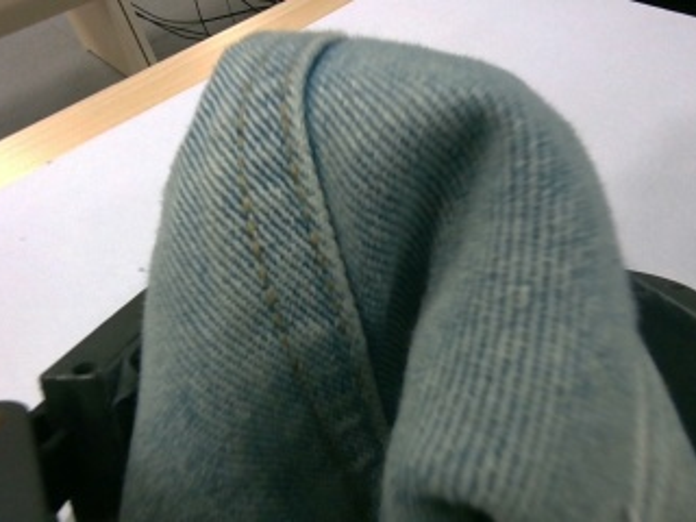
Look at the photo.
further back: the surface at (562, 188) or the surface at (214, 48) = The surface at (214, 48).
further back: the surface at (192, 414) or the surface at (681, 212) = The surface at (681, 212).
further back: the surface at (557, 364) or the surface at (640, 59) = The surface at (640, 59).
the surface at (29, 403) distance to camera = 212 mm.
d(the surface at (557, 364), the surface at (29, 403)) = 235 mm.
